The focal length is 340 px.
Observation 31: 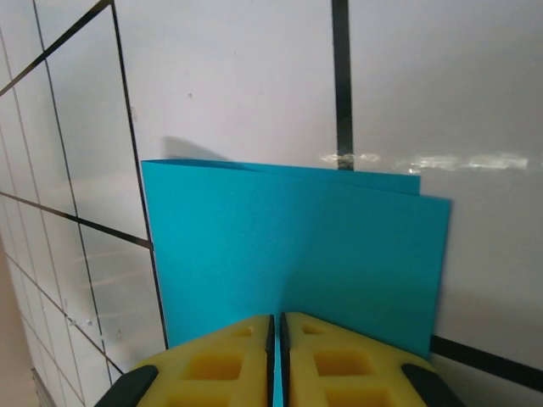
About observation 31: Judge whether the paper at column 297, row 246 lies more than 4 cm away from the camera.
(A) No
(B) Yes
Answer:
(B) Yes
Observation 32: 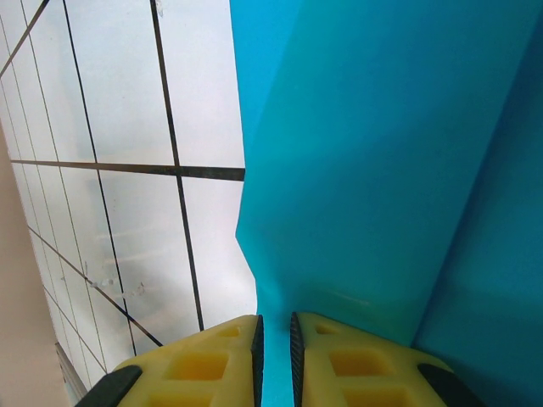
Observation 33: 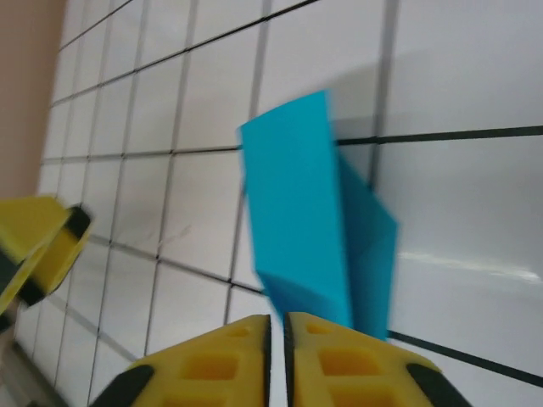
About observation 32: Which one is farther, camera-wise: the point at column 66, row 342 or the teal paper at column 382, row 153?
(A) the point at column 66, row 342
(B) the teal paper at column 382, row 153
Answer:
(A) the point at column 66, row 342
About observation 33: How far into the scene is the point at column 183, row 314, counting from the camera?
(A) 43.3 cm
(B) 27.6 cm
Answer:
(B) 27.6 cm
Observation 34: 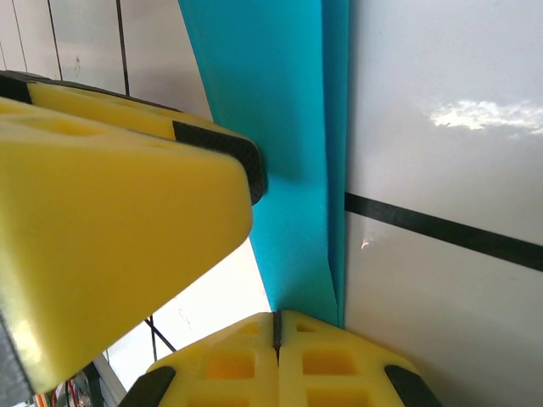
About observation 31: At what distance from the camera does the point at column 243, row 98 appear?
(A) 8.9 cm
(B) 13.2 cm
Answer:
(A) 8.9 cm
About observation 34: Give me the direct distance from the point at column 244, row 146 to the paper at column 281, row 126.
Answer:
1.1 cm
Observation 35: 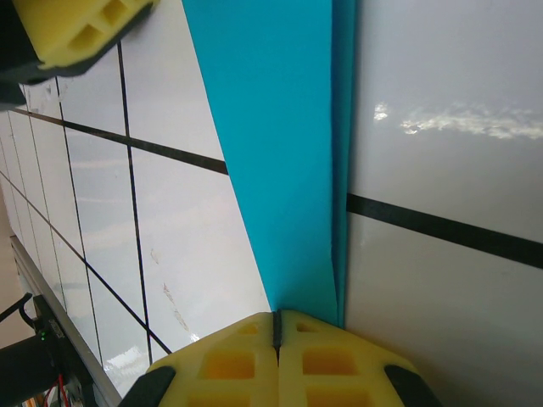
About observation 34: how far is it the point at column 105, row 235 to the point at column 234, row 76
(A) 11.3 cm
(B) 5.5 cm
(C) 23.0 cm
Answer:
(B) 5.5 cm
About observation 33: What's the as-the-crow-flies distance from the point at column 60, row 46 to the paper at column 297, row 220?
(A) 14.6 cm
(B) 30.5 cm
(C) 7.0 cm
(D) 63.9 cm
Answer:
(D) 63.9 cm
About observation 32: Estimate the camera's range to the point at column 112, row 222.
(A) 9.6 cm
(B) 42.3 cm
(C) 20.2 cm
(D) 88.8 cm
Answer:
(C) 20.2 cm
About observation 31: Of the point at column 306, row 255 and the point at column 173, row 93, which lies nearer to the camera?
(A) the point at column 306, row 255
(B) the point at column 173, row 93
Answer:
(A) the point at column 306, row 255
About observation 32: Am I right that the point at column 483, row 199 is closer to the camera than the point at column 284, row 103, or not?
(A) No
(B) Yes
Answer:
(B) Yes
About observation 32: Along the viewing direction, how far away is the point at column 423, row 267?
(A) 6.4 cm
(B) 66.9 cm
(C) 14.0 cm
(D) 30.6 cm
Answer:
(A) 6.4 cm
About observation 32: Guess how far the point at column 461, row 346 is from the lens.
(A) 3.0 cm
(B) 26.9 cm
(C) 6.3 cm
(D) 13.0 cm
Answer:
(C) 6.3 cm
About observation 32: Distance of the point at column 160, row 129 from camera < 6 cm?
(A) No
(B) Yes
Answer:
(A) No
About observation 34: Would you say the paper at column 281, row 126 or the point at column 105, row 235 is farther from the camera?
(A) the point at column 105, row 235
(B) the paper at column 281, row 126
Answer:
(B) the paper at column 281, row 126
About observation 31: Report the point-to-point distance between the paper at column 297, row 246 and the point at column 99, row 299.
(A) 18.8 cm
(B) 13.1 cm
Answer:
(A) 18.8 cm
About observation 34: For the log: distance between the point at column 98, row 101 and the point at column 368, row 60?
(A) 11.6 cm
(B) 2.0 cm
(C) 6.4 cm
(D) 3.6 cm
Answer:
(C) 6.4 cm
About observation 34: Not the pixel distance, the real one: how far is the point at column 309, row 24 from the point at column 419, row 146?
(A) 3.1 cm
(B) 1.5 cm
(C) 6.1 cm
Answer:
(A) 3.1 cm
